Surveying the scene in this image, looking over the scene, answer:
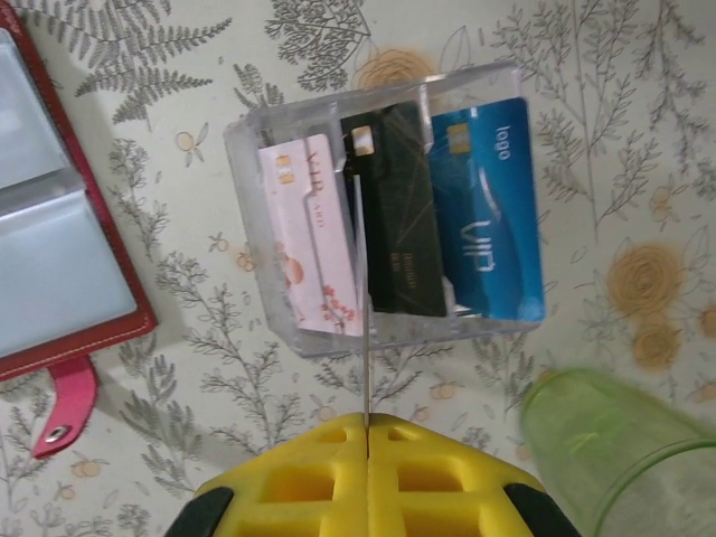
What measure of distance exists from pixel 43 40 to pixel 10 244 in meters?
0.093

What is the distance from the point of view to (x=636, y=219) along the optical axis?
9.33 inches

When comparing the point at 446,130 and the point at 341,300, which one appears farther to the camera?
the point at 341,300

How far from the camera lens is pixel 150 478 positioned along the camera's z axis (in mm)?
243

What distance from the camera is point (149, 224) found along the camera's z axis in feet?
0.701

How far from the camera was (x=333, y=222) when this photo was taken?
0.181 metres

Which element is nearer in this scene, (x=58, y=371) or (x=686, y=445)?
(x=686, y=445)

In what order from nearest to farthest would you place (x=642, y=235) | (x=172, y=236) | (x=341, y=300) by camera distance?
(x=341, y=300)
(x=172, y=236)
(x=642, y=235)

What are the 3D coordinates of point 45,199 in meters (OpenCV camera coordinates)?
(-0.147, -0.032, 0.201)

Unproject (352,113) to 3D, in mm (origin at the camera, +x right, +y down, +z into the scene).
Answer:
(-3, -62, 175)

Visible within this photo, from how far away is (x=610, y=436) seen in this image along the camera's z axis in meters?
0.189

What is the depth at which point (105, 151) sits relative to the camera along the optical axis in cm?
20.5

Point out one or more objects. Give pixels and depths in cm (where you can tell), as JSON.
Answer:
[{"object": "clear plastic box", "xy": [263, 147]}, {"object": "black card", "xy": [397, 257], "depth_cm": 18.4}, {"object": "green cup", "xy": [604, 459], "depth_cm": 18.2}, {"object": "credit cards", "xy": [369, 180], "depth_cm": 17.9}, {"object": "blue card", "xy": [487, 206], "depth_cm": 17.1}, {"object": "pink-white card", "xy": [308, 239], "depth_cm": 19.3}]

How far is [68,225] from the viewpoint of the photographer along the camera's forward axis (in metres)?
0.202

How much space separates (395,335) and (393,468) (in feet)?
0.415

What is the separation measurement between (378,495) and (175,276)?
7.44 inches

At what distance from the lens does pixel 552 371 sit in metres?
0.252

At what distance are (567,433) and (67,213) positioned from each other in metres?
0.258
